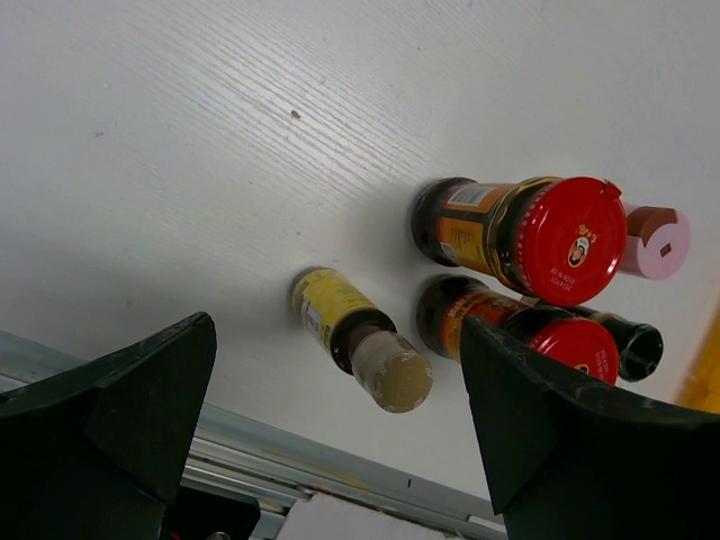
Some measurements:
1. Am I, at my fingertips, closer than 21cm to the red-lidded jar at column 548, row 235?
yes
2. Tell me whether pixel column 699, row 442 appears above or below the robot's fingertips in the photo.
below
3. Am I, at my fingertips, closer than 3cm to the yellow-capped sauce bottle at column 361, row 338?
no
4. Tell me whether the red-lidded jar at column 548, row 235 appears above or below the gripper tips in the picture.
above
